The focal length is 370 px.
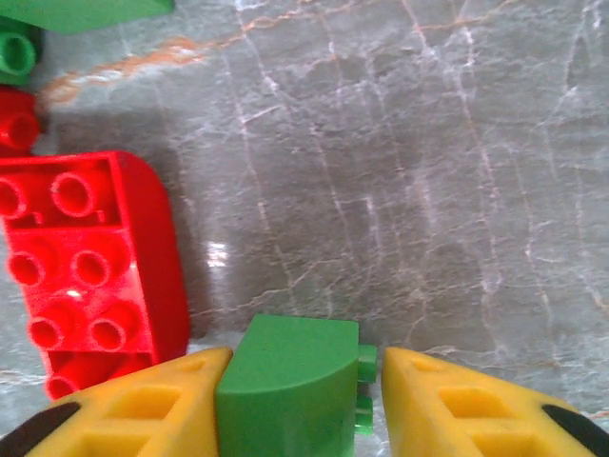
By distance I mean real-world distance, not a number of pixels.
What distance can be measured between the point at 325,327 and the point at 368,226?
2.9cm

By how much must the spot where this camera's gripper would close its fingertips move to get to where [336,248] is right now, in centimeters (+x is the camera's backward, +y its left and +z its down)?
(-0.1, -0.7, -2.9)

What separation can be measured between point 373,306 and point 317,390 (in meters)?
0.03

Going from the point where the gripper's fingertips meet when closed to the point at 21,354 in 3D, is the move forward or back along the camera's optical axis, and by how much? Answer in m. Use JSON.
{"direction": "forward", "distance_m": 0.025}

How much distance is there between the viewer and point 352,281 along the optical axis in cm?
9.7

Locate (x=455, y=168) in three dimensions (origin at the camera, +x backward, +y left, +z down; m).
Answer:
(-0.086, -0.034, -0.013)

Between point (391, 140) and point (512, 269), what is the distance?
0.04m

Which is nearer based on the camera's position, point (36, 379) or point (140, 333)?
point (140, 333)

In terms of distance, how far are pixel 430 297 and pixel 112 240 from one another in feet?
0.25

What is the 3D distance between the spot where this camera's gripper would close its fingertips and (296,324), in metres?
0.01

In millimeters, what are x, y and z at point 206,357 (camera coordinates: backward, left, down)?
(-83, 23, 29)

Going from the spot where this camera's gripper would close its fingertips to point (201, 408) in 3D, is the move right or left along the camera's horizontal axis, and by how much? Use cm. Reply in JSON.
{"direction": "left", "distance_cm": 1.9}

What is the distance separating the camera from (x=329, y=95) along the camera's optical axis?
8.5cm

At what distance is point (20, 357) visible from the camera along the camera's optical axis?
0.12 metres

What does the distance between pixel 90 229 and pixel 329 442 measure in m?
0.07

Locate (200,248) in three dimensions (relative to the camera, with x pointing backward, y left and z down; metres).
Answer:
(-0.100, 0.029, 0.006)

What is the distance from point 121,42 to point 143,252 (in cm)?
5.0

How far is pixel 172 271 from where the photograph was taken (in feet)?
0.32

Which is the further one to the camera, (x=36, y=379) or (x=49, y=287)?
(x=36, y=379)

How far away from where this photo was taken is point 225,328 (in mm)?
105

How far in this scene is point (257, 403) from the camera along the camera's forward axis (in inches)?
2.90

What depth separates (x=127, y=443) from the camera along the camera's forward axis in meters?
0.06

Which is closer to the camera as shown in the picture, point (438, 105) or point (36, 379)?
point (438, 105)

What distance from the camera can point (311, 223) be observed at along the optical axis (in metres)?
0.09

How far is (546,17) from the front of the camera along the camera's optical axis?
0.246 feet
